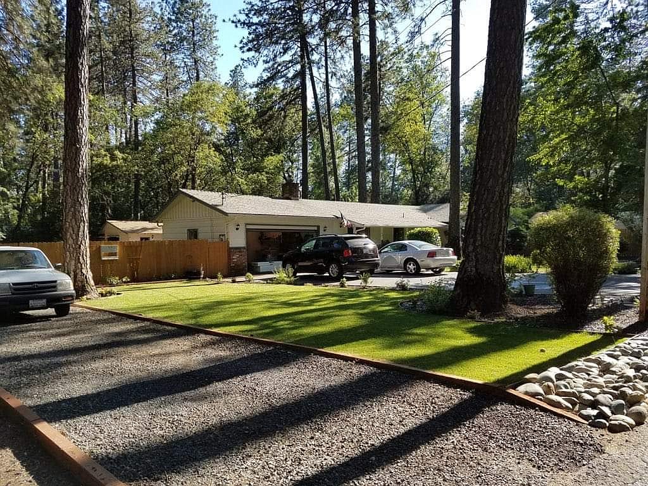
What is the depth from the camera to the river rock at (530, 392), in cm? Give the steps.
Edge pixels: (515, 388), (545, 395)
True size across the line of sight ≈ 29.3 cm
Size in the image = √((545 − 515)² + (395 − 388)²) = 31 px
Focal length ≈ 410 px
Depth = focal length × true size ÷ size in the image = 410 × 29.3 ÷ 31 = 387.5 cm
